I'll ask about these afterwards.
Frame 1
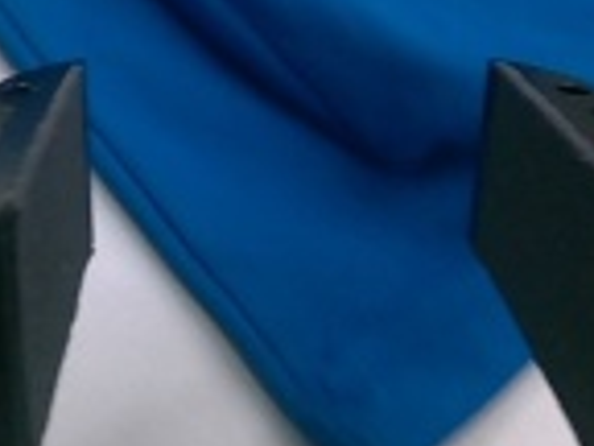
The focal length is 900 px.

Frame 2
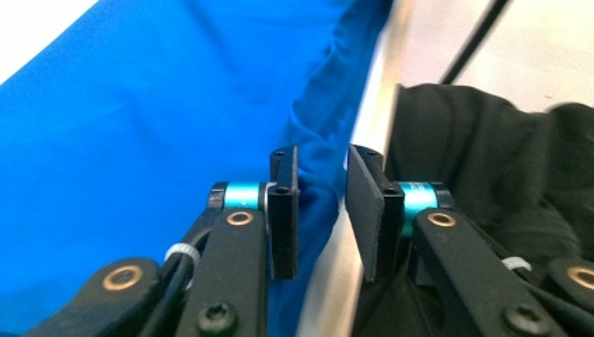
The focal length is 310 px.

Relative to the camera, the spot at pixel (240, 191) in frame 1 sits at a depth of 6 inches.
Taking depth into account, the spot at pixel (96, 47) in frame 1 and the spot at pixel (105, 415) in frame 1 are 2 inches apart.
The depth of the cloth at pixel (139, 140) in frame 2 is 7 inches.
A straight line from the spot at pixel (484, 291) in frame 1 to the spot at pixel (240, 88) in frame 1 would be 2 inches long.
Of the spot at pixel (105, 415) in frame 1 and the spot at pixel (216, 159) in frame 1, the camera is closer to the spot at pixel (105, 415) in frame 1.
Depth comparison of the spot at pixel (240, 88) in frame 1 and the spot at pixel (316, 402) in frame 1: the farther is the spot at pixel (240, 88) in frame 1.
